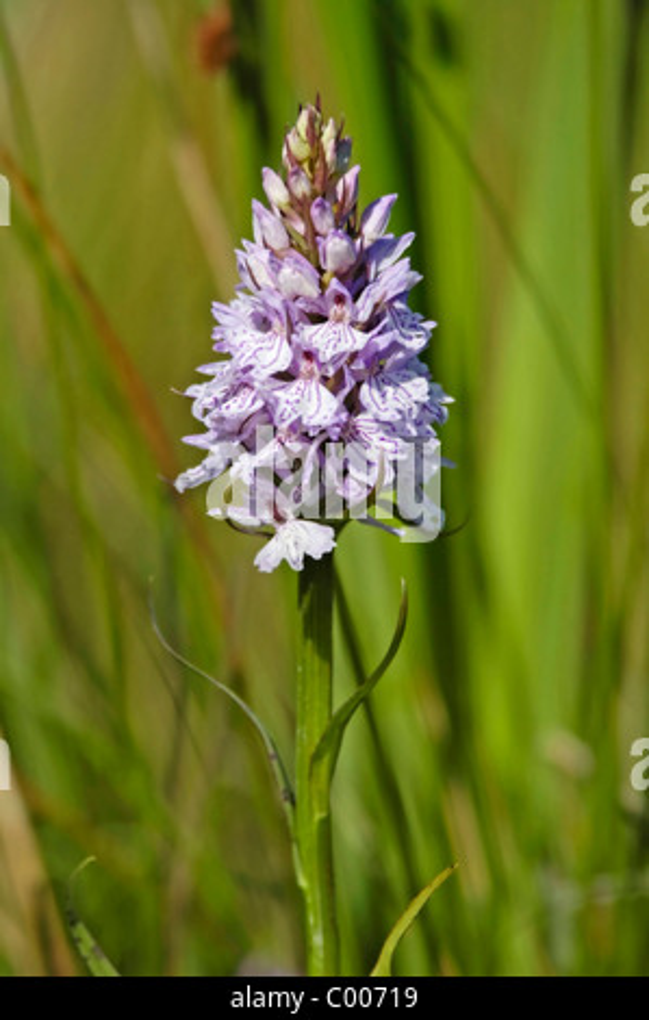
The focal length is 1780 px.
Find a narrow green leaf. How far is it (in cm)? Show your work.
Pixel: (248, 712)
Edge pixels: (150, 600), (291, 832)
Apparent span = sqrt((291 - 150)^2 + (832 - 600)^2) = 271 px
Real span ≈ 4.2 cm
Distance from the camera = focal length * real span / apparent span = 1780 * 4.2 / 271 = 27.6 cm
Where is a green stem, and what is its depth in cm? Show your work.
Pixel: (309, 778)
Edge pixels: (313, 561), (317, 973)
Apparent span = sqrt((317 - 313)^2 + (973 - 561)^2) = 412 px
Real span ≈ 6.4 cm
Distance from the camera = focal length * real span / apparent span = 1780 * 6.4 / 412 = 27.7 cm
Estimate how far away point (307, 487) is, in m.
0.27
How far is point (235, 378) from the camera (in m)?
0.27
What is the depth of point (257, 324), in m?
0.27
